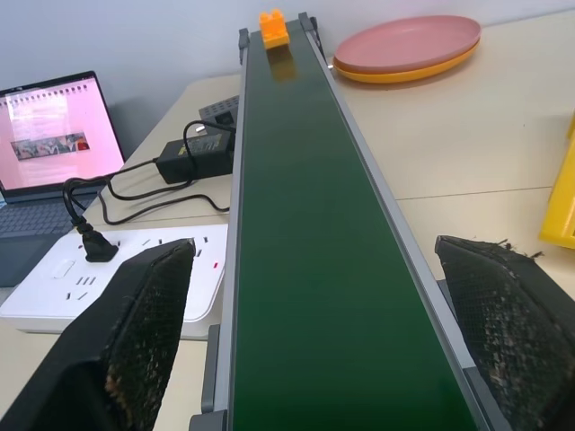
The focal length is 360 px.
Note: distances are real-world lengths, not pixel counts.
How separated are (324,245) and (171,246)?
102mm

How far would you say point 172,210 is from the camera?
386mm

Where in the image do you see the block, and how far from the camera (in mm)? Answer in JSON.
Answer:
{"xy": [274, 27], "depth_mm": 492}

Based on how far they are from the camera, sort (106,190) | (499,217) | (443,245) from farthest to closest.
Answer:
(106,190), (499,217), (443,245)

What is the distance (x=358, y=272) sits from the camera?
0.531 feet

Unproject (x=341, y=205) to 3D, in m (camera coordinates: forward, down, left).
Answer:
(0.201, -0.007, -0.031)

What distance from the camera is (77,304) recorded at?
0.279 metres

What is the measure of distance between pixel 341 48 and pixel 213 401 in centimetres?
56.2

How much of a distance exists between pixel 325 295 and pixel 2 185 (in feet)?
3.551

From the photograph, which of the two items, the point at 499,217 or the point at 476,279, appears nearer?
the point at 476,279

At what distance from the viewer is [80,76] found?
730mm

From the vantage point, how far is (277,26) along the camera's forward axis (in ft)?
1.610

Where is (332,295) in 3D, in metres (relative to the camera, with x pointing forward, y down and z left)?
(0.155, 0.035, -0.020)

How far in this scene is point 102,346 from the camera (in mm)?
57

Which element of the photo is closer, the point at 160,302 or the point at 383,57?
the point at 160,302

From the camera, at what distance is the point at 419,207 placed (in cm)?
28.8

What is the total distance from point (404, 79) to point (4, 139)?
92.2 centimetres

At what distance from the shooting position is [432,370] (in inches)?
4.63
